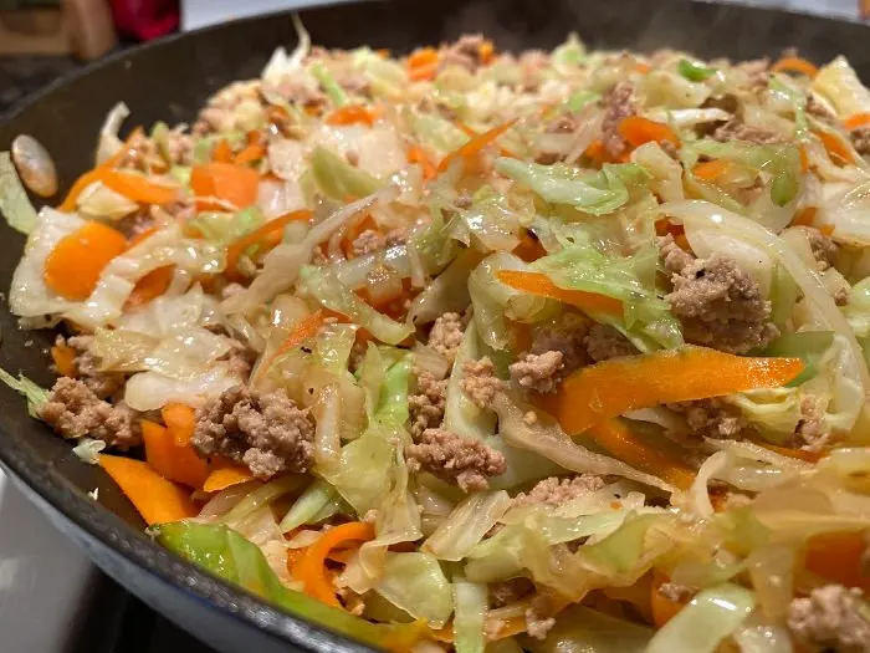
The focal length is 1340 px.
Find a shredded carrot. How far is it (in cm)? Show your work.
Location: (660, 382)
Endpoints: (543, 402), (802, 362)
Size in the image = √((802 − 543)² + (402 − 362)²) = 262 px
True size ≈ 5.0 cm
Depth = focal length × true size ÷ size in the image = 1340 × 5.0 ÷ 262 = 25.6 cm
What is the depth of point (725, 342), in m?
0.261
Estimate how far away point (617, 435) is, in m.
0.259
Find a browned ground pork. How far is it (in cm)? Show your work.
Location: (256, 432)
Endpoints: (196, 417), (313, 445)
Size in the image = √((313 − 196)² + (445 − 417)²) = 120 px
True size ≈ 2.4 cm
Depth = focal length × true size ÷ size in the image = 1340 × 2.4 ÷ 120 = 26.8 cm
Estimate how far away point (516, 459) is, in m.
0.265
